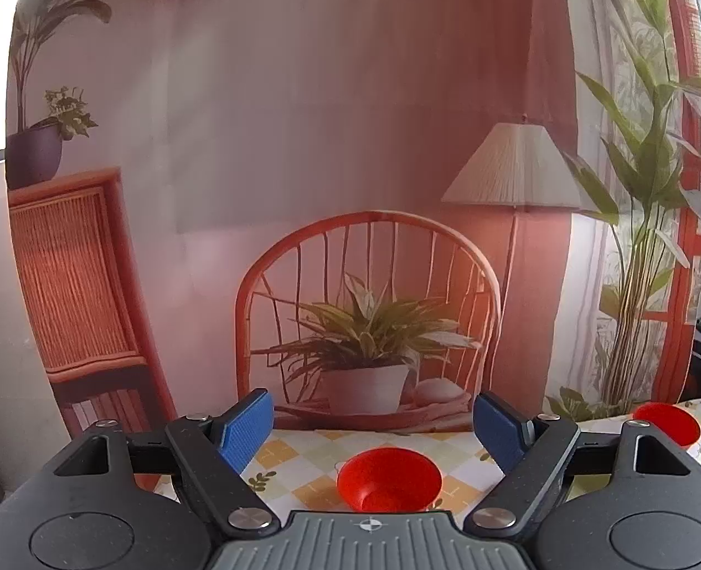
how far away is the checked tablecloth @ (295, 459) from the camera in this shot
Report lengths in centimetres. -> 54.2cm from the camera.
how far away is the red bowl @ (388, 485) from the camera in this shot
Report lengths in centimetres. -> 47.4cm from the camera.
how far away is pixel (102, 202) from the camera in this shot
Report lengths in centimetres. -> 48.8cm from the camera.
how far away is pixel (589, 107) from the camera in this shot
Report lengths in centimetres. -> 53.4cm from the camera.
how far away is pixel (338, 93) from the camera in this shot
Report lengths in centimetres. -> 49.4cm from the camera.
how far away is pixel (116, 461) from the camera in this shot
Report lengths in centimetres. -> 7.1cm from the camera.
